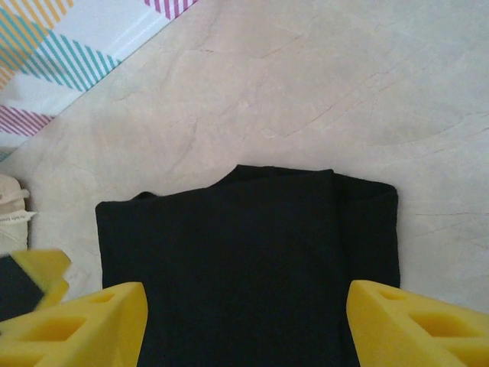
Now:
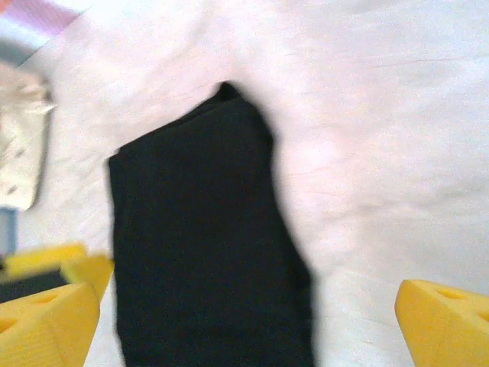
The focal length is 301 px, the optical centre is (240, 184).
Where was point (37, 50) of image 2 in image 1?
[15, 150]
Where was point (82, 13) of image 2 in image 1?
[55, 117]
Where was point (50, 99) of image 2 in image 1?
[29, 208]
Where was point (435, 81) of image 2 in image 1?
out of view
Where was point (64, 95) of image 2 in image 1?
[45, 204]
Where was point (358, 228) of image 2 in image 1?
out of view
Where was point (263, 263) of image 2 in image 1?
out of view
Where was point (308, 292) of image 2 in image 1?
out of view
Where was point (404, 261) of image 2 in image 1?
out of view
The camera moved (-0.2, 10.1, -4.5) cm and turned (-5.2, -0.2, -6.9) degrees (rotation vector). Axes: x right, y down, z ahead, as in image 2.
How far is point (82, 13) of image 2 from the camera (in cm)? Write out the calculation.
In image 1: (55, 117)
Lens distortion: small
Corrected for the turn = (55, 117) rotated by (5.2, 0.2, 6.9) degrees = (63, 65)
Disparity in y = 65 - 13 = 52 px
Pixels from centre = 65 - 184 = -119 px
Depth = (focal length * move down - pixels from centre * move ahead) / disparity = (301 * 10.1 - (-119) * (-4.5)) / 52 = (3040.1 - 535.5) / 52 = 2504.6 / 52 = 48.2 cm
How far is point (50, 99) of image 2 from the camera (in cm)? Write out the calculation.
In image 1: (29, 208)
Lens distortion: small
Corrected for the turn = (29, 208) rotated by (5.2, 0.2, 6.9) degrees = (31, 155)
Disparity in y = 155 - 99 = 56 px
Pixels from centre = 155 - 184 = -29 px
Depth = (focal length * move down - pixels from centre * move ahead) / disparity = (301 * 10.1 - (-29) * (-4.5)) / 56 = (3040.1 - 130.5) / 56 = 2909.6 / 56 = 52.0 cm
